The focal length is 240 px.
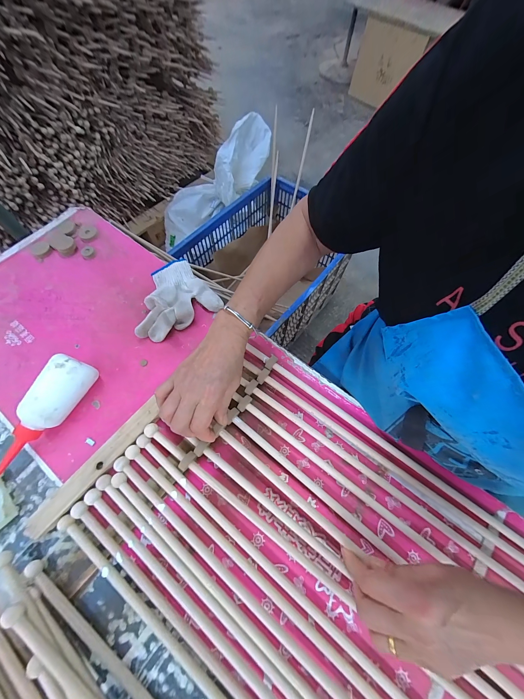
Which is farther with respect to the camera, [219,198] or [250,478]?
[219,198]

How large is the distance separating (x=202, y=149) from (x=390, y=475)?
1.747 meters

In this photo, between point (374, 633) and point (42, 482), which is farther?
point (42, 482)

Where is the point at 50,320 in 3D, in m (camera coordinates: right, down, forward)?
(-0.373, -0.050, 0.431)

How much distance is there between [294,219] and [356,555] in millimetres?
433

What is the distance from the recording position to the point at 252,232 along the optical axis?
105.5 cm

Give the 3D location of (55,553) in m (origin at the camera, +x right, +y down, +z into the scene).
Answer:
(-0.257, 0.254, 0.305)

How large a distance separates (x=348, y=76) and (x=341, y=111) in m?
0.381

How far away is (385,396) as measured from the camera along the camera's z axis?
34.6 centimetres

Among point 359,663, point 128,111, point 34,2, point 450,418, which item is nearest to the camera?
point 450,418

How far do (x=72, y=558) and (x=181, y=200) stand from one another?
1.311 meters

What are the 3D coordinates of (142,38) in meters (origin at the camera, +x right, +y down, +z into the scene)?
(-0.471, -1.225, 0.966)

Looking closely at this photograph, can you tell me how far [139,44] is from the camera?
96.8cm

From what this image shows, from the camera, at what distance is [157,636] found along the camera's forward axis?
10.84 inches

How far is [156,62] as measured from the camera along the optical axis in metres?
1.024

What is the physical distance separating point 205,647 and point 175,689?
45 millimetres

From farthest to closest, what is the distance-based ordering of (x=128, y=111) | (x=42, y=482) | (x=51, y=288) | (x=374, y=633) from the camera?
(x=128, y=111)
(x=51, y=288)
(x=42, y=482)
(x=374, y=633)

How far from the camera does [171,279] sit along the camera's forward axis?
0.444 m

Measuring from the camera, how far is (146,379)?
0.395 metres

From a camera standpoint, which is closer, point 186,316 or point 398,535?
point 398,535

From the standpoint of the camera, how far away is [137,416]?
1.167ft

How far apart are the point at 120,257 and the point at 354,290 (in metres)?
1.034

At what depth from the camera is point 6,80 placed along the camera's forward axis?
0.749 meters
